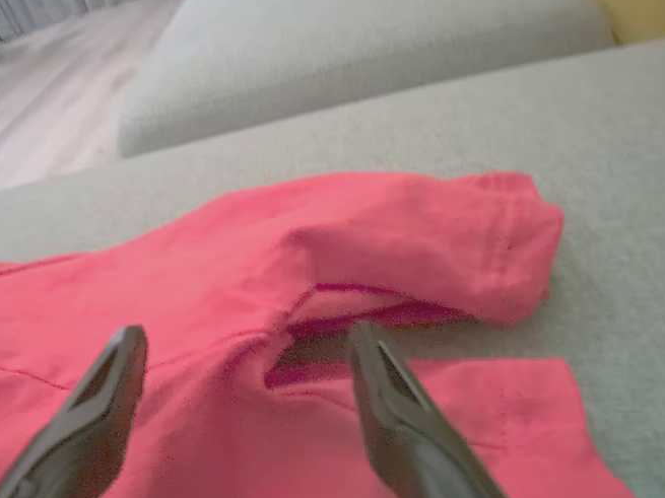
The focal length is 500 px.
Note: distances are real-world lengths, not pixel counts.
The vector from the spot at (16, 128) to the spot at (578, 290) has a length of 203.4 cm.
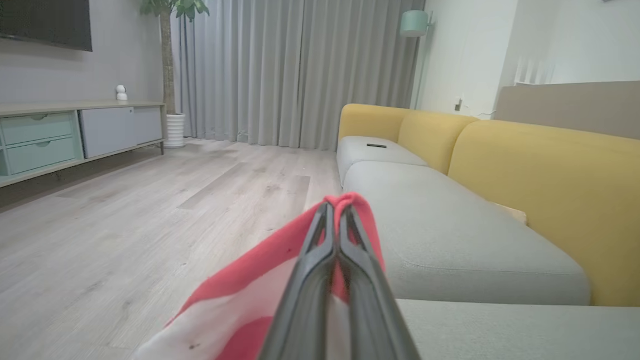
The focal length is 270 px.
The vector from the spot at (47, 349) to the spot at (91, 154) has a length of 153.4 cm.
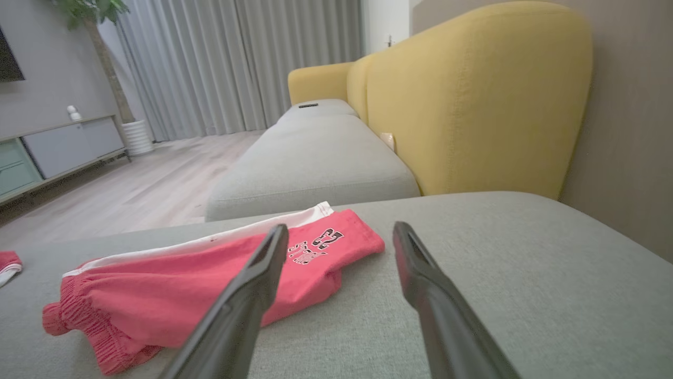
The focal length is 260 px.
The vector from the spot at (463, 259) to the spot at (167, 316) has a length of 29.2 cm.
